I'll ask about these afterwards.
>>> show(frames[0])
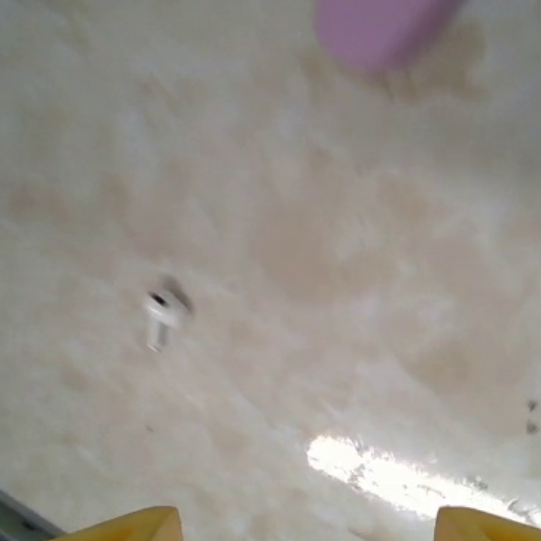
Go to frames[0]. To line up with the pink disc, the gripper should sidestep right.
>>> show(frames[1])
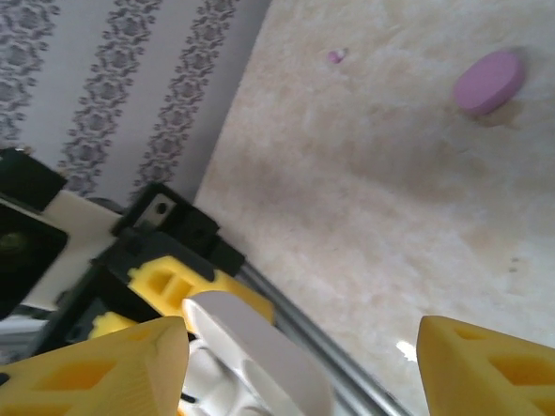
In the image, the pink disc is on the right.
